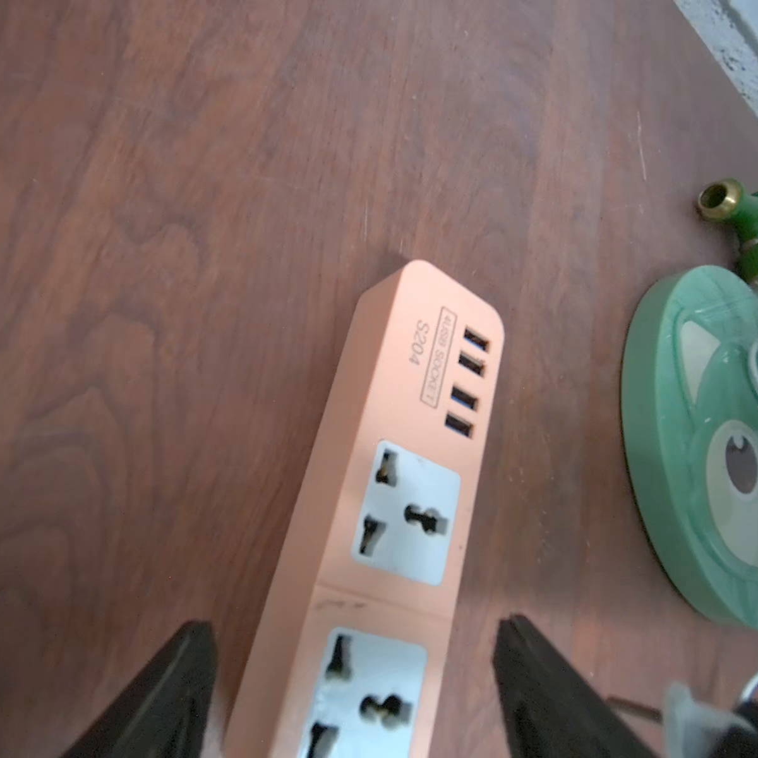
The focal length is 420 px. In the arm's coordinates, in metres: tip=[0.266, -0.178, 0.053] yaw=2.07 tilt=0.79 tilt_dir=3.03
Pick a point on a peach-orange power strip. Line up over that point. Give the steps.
Peach-orange power strip: at (390, 460)
Going straight down, the gripper lands at: (328, 606)
Offset right in the picture ≈ 0.021 m
Offset up in the picture ≈ 0.034 m
Picture right, in the arm's axes = (cos(yaw), sin(yaw)) = (cos(2.07), sin(2.07)) = (-0.479, 0.878)
Picture up, in the arm's axes = (-sin(yaw), cos(yaw)) = (-0.878, -0.479)
Move = offset right × picture right + offset up × picture up = 0.021 × (-0.479, 0.878) + 0.034 × (-0.878, -0.479) = (-0.040, 0.002) m
Target = tip + move = (0.266, -0.178) + (-0.040, 0.002) = (0.226, -0.176) m
Distance to move = √((-0.040)² + 0.002²) = 0.040 m
Lined up before moving (within 0.02 m)? 0.040 ≥ 0.02, so no
